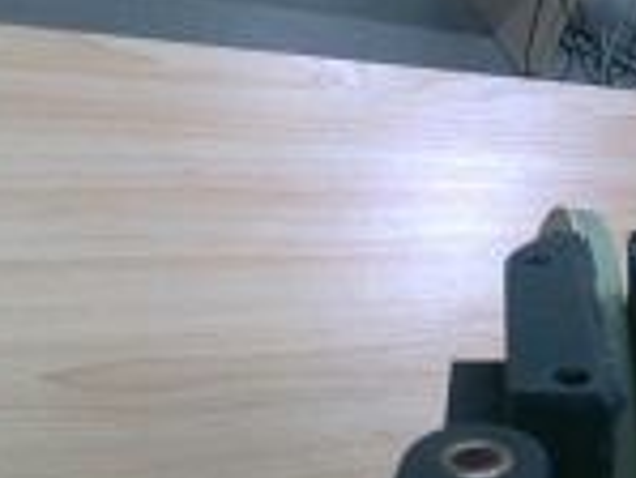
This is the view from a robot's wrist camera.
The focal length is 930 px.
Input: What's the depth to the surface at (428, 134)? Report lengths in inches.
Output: ~16.5 in
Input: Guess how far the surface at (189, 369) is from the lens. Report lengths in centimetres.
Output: ~28.5 cm
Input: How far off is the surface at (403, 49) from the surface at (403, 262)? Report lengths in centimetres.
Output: ~142.7 cm
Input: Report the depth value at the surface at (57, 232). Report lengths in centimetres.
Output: ~31.6 cm
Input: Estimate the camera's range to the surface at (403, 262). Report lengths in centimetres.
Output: ~34.6 cm
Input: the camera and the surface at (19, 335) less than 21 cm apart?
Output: No
